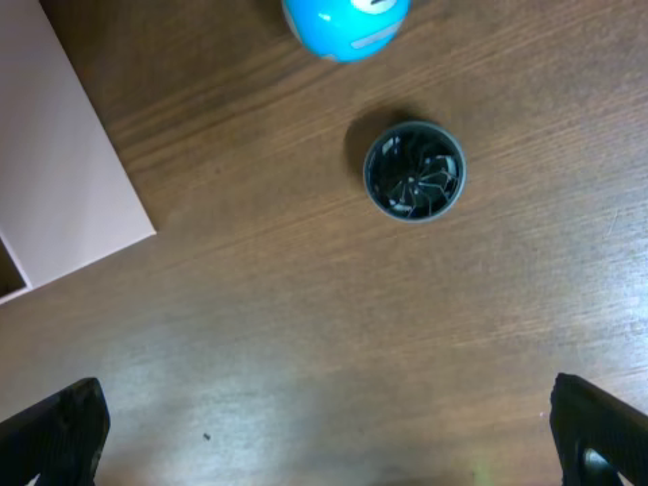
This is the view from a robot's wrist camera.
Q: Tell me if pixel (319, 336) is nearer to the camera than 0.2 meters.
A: No.
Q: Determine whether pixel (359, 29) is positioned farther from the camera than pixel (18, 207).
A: No.
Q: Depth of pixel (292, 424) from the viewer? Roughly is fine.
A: Close to 0.34 meters.
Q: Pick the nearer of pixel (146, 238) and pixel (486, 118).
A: Pixel (486, 118) sits closer.
